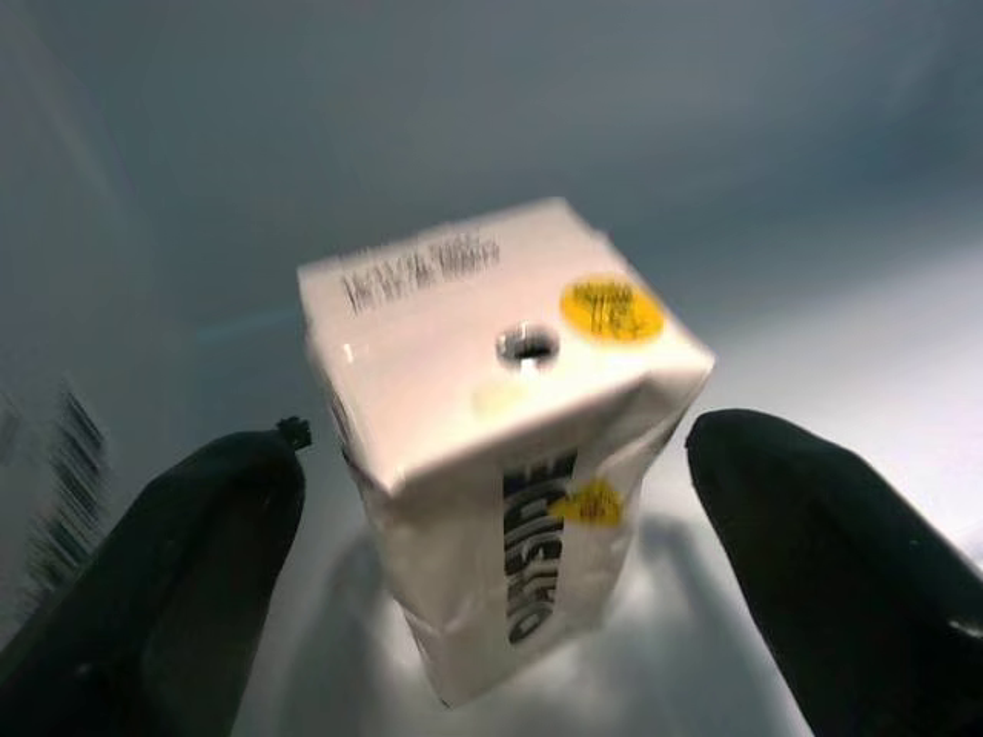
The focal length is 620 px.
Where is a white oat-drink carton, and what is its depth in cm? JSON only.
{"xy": [507, 369], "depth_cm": 8.0}
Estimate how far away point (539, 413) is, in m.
0.075
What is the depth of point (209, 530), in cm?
6.9
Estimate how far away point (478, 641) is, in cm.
11.1
